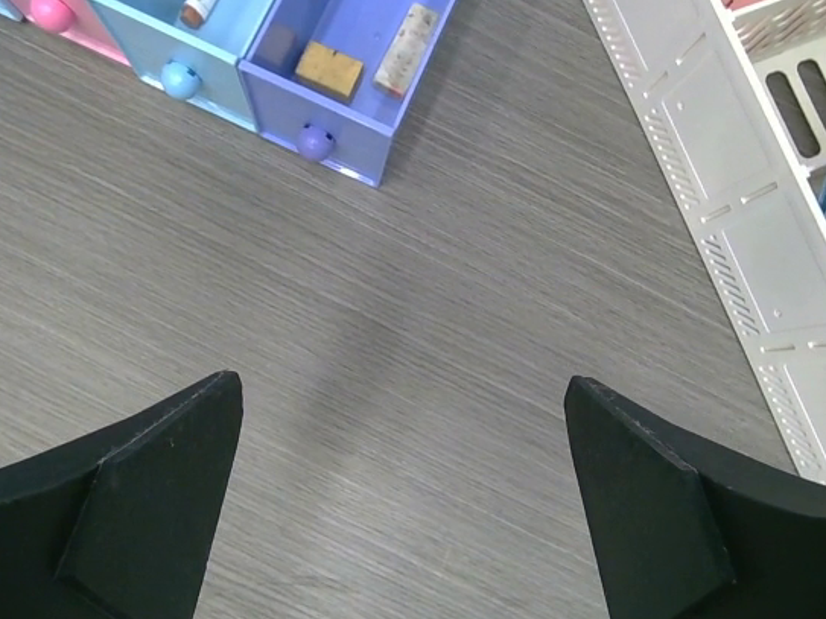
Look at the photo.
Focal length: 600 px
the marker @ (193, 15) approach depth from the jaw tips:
0.258 meters.
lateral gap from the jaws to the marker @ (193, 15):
0.120 meters to the left.
